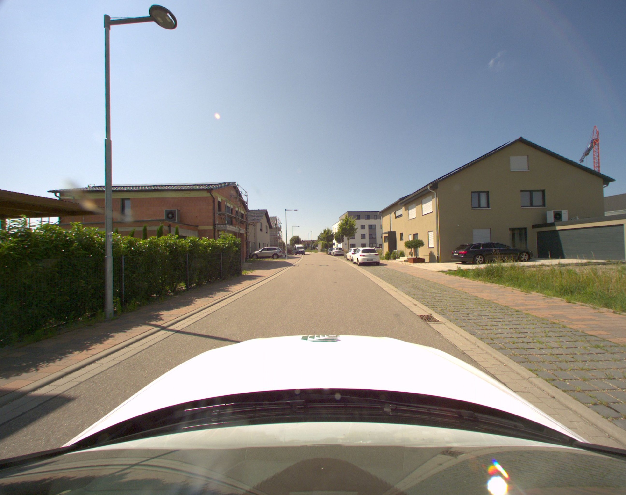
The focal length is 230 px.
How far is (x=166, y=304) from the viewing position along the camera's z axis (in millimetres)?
6174

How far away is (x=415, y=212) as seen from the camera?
875 inches

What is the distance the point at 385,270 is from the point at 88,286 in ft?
44.7

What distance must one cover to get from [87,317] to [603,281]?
39.0 feet

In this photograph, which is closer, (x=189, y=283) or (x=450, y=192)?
(x=189, y=283)

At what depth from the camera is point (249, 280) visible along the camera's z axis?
1088 cm

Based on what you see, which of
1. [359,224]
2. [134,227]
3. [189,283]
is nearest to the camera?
[189,283]

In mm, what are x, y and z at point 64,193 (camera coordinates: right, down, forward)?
(-18787, -3881, 17408)

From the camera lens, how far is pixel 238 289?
8.50 m

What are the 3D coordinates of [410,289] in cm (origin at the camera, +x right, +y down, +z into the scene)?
(327, 151, 823)

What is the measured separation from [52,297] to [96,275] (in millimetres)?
959

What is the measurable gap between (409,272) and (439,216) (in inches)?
297

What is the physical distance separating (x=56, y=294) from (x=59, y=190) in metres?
21.0

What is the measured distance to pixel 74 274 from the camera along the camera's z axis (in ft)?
15.3

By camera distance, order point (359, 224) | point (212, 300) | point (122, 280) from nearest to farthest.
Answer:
point (122, 280) → point (212, 300) → point (359, 224)

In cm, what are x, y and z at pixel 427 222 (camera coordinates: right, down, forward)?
(936, -196, 1984)

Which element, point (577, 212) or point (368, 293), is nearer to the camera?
point (368, 293)

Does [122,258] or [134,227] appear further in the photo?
[134,227]

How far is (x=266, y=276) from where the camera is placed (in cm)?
1217

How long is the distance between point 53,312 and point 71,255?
1.10m

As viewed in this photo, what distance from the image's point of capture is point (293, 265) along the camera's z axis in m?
20.8

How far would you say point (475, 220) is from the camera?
1807 cm

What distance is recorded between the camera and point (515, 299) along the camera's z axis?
6.12m
